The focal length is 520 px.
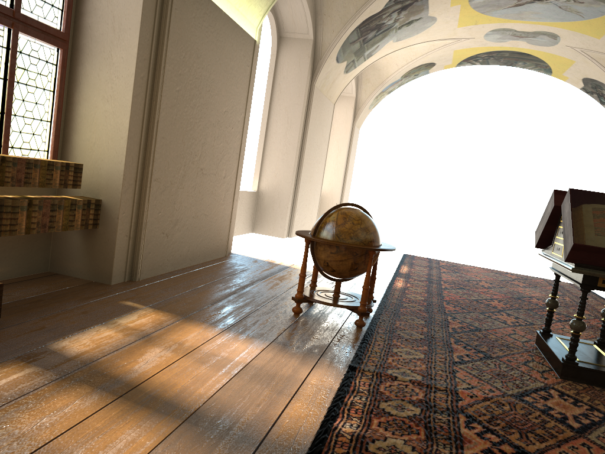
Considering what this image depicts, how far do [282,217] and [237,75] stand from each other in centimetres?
562

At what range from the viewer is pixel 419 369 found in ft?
16.4

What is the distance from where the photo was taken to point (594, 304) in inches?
419

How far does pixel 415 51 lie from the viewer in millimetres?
19177

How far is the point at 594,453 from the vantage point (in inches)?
148

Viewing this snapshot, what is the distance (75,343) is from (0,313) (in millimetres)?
807

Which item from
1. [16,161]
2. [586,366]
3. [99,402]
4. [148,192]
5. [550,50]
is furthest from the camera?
[550,50]

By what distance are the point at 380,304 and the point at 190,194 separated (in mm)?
3294

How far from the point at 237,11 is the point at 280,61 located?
5391 mm

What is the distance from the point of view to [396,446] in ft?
11.2

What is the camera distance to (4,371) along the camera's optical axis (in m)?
3.68

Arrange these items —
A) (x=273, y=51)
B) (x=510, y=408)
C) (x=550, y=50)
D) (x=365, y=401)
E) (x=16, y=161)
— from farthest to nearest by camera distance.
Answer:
(x=550, y=50), (x=273, y=51), (x=16, y=161), (x=510, y=408), (x=365, y=401)

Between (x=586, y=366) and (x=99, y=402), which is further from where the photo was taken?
(x=586, y=366)

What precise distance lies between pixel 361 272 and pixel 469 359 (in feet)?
5.29

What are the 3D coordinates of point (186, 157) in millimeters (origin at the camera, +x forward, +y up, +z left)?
(7667, 1169, 1691)

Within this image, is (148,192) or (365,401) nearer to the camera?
(365,401)

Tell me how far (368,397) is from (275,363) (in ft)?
3.04

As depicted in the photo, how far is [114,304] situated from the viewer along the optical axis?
5681 millimetres

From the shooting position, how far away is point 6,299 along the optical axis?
5.29 metres

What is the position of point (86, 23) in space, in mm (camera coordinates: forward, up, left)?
(6313, 2572, 2603)

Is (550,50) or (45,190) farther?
(550,50)

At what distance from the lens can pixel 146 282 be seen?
22.5ft

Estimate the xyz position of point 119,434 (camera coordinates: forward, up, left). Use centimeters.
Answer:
(310, -117, 108)
